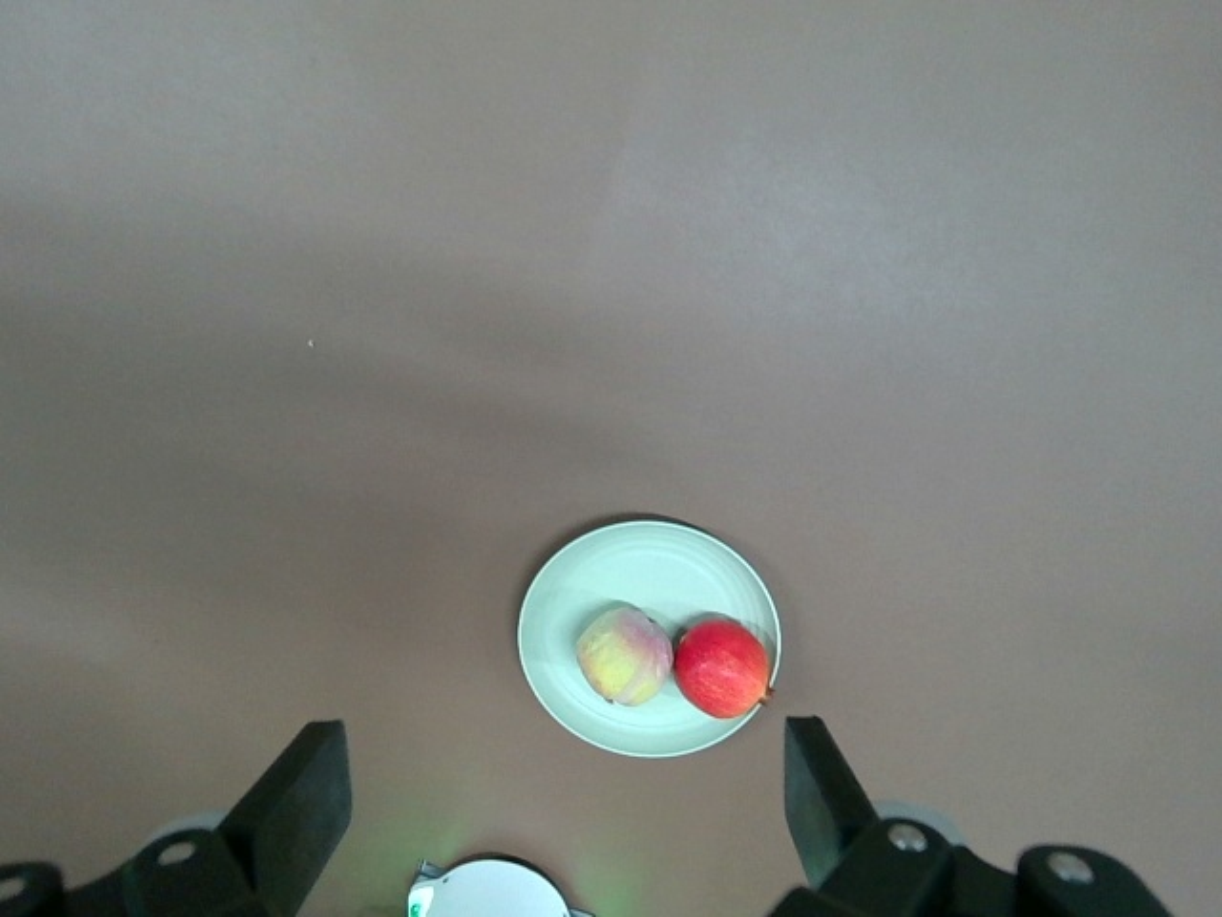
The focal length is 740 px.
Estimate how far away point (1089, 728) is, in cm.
64.1
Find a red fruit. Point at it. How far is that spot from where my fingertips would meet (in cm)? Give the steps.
Where the fingertips would meet: pixel (566, 730), depth ≈ 16.4 cm
Red fruit: pixel (718, 654), depth ≈ 58.6 cm
Forward = object depth - fingertip depth = 58.6 - 16.4 = 42.2 cm
Right of the fingertips ≈ 9.3 cm
Down from the fingertips ≈ 9.3 cm
Total distance = √(forward² + right² + down²) = √(42.2² + 9.3² + 9.3²) = 44.2 cm
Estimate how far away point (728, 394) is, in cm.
59.2
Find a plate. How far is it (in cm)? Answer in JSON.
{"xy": [669, 568], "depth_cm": 63.2}
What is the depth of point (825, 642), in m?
0.642
